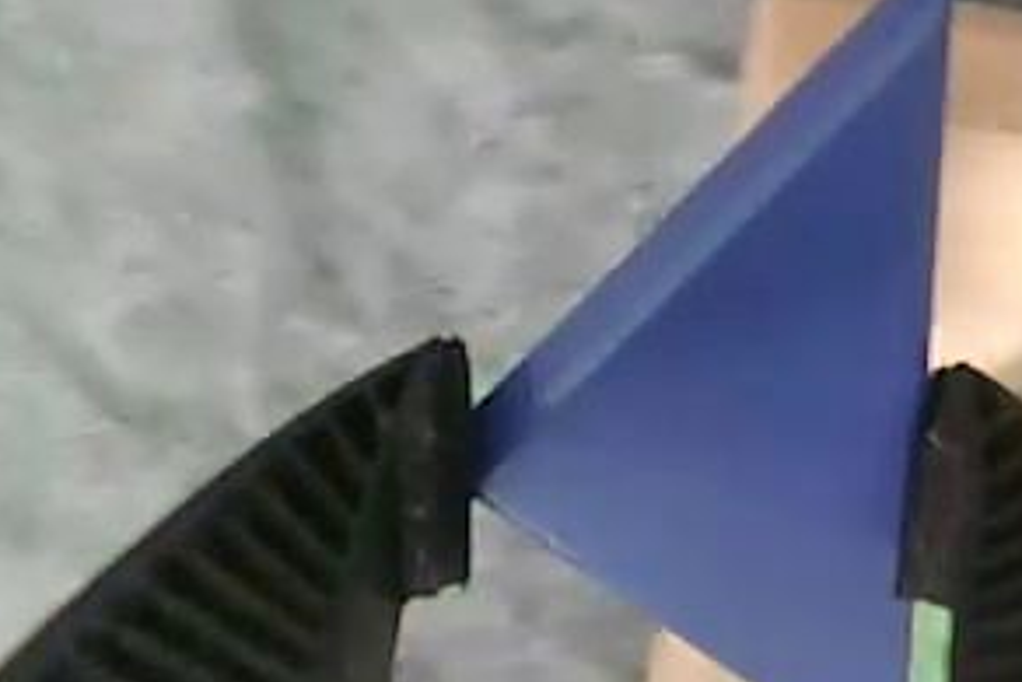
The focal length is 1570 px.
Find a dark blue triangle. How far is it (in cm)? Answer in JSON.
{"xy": [764, 368], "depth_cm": 12.1}
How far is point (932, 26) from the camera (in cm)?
11.4
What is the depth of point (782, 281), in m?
0.118
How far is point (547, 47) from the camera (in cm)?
16.8
